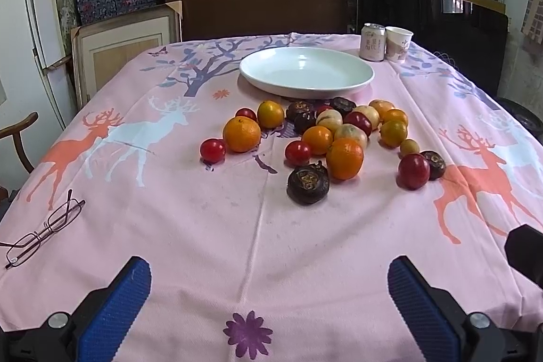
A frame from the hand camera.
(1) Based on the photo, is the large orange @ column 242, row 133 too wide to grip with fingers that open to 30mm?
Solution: yes
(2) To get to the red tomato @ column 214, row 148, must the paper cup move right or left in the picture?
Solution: left
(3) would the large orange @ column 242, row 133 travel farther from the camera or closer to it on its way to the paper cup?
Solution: farther
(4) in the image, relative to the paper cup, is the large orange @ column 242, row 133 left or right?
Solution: left
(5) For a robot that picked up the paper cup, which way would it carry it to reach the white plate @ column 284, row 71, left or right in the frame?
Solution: left
